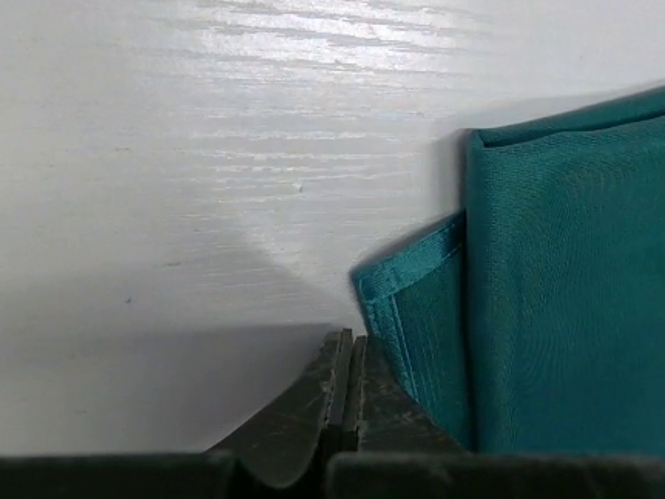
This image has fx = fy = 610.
Need to know if the spot at (417, 28) is further from the camera than the spot at (94, 67).

yes

Give me the depth of the spot at (99, 220).

121 mm

Range to the spot at (205, 441)?

143 mm

Estimate how far from the lens the spot at (81, 306) is.

123 mm

What is the distance between the camera and the spot at (51, 144)?

114 mm

How far from the camera would you say the spot at (574, 141) is?

158 mm

